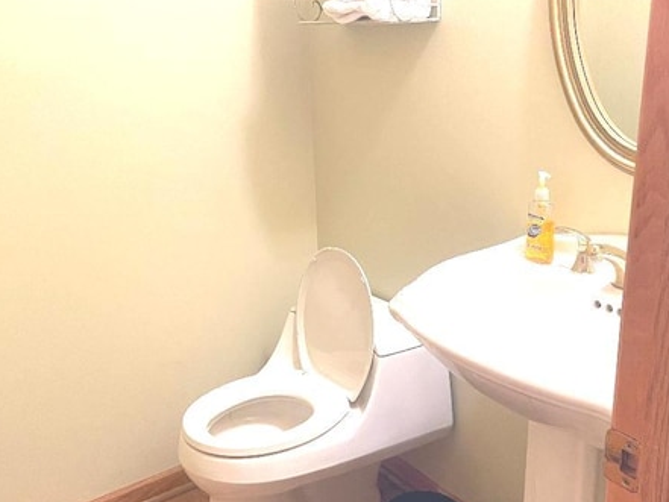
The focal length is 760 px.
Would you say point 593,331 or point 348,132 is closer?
point 593,331

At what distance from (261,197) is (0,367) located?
2.66 ft

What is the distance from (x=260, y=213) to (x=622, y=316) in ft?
5.32

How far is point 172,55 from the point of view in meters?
1.94

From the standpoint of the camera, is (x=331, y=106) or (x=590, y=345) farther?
(x=331, y=106)

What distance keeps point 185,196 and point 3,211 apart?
17.8 inches

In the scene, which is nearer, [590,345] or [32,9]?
[590,345]

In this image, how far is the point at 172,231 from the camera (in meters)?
2.05

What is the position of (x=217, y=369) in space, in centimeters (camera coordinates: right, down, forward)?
(-34, 35, 223)

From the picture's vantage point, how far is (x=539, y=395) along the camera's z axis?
3.43 ft

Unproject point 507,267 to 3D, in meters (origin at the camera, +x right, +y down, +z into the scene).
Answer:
(0.34, 0.03, 1.50)

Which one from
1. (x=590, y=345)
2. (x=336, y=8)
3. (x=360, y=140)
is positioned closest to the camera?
(x=590, y=345)

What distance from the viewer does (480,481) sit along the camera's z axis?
1931 mm

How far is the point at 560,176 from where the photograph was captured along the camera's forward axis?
5.11 ft

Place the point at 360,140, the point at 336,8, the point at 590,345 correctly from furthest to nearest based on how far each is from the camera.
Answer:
the point at 360,140 > the point at 336,8 > the point at 590,345

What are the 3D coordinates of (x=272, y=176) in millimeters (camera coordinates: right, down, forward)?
(-179, -215, 2193)

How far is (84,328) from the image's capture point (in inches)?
77.7

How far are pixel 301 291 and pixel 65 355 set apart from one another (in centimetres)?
63

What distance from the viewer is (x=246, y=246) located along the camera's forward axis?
2192 millimetres

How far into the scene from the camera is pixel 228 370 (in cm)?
225

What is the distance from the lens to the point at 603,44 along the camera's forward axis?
1.44 m

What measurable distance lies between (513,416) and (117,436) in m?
1.08

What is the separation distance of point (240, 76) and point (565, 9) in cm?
93
